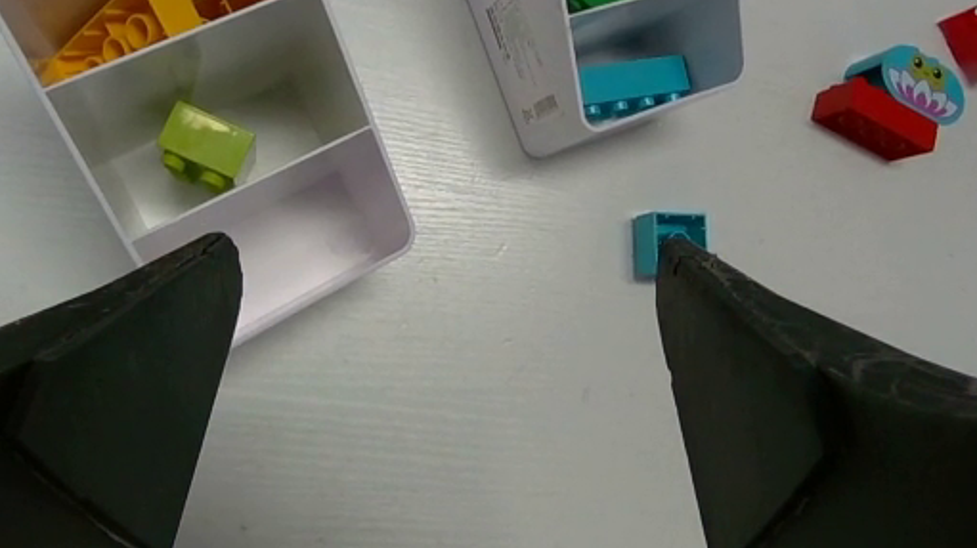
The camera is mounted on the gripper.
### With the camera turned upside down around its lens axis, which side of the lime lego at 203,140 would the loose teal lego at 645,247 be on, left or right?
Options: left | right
left

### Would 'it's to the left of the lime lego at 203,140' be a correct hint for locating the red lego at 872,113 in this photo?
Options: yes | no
no

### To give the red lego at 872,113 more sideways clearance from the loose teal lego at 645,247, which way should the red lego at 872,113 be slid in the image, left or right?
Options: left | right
right

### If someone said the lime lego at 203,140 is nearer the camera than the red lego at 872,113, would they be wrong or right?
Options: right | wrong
right

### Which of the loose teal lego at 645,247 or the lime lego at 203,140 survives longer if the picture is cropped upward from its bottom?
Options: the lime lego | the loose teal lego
the lime lego

